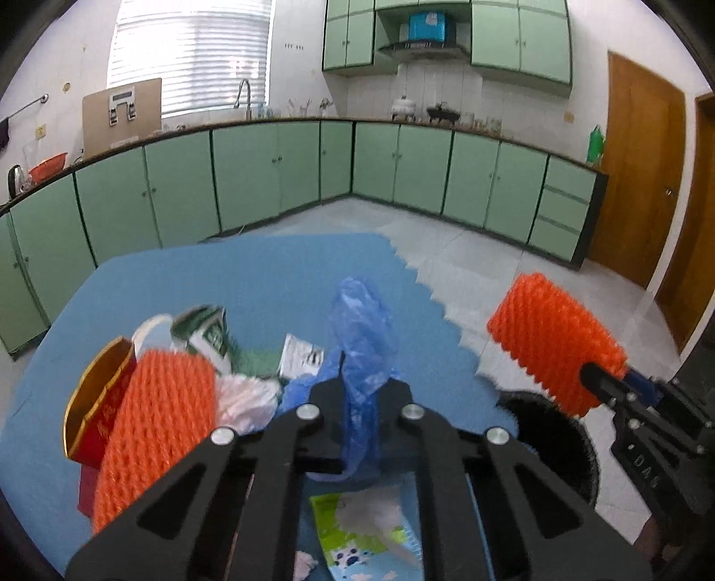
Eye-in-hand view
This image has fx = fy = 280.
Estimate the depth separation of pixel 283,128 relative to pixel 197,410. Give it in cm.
154.4 centimeters
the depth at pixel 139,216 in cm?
111.9 centimeters
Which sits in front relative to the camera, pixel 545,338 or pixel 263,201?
Pixel 545,338
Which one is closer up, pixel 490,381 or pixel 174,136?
Pixel 490,381
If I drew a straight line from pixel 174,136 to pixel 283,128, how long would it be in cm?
81.1 centimeters
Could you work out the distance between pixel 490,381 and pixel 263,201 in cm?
195.4 centimeters
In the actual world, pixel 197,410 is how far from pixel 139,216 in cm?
160.2 centimeters
